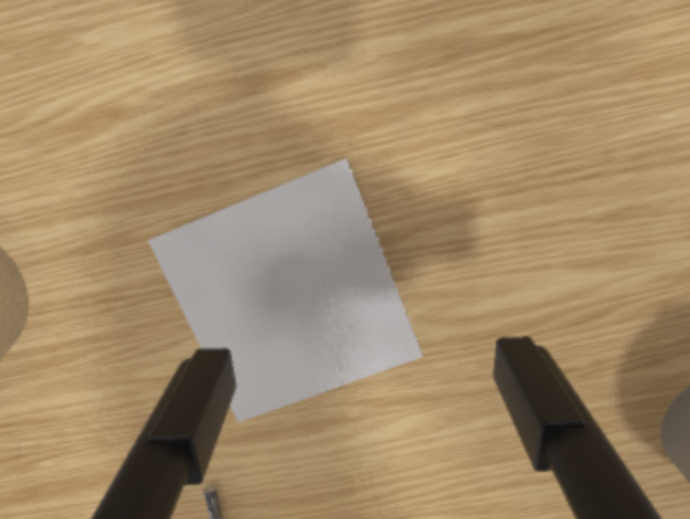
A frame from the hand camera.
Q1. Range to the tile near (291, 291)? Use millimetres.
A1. ~201mm

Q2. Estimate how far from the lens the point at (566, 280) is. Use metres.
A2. ~0.198m

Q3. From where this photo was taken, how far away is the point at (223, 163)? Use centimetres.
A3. ~20.0cm

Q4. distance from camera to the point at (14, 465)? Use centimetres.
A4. ~23.0cm

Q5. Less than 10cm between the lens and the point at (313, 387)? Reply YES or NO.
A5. NO

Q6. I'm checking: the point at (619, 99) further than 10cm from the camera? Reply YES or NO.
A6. YES

